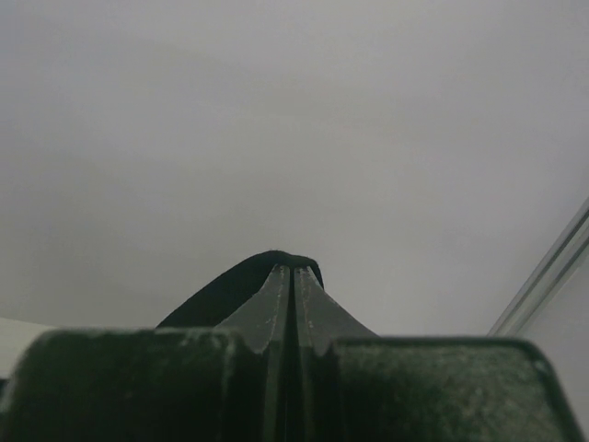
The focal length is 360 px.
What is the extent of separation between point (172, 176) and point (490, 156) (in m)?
0.44

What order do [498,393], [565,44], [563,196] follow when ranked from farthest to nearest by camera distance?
[563,196], [565,44], [498,393]

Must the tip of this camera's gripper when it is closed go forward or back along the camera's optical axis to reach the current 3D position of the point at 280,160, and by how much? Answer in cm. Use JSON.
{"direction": "forward", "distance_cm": 34.8}

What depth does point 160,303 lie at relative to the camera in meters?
0.66

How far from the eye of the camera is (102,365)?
32 millimetres

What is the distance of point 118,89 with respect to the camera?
45.7cm

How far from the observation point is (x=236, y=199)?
0.53 meters

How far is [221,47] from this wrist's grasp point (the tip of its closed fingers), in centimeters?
36.9

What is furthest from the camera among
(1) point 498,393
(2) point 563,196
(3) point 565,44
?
(2) point 563,196

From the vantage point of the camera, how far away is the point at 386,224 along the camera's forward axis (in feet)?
1.78

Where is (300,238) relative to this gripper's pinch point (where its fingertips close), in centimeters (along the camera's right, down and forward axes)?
(0.9, 0.3, 41.5)

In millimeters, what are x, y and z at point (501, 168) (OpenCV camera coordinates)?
(280, -79, 485)

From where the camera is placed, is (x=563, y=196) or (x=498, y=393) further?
(x=563, y=196)

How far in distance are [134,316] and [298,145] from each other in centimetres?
46.2

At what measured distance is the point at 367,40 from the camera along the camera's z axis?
41.3cm

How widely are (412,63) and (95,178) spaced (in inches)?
18.23

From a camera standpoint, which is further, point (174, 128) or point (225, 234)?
point (225, 234)

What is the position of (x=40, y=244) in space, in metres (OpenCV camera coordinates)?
(-0.429, 0.031, 0.599)

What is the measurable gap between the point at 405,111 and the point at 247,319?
431 mm

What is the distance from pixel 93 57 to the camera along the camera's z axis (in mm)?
437

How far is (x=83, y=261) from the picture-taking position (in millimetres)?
614

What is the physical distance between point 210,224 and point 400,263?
0.31 meters

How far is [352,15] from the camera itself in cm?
40.0

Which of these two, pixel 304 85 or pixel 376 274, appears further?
pixel 376 274

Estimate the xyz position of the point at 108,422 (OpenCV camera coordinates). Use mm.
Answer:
(-15, 16, 29)

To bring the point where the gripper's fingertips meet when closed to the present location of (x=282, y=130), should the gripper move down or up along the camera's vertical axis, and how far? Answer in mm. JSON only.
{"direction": "up", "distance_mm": 144}

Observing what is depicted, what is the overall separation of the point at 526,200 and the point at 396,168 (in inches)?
7.73
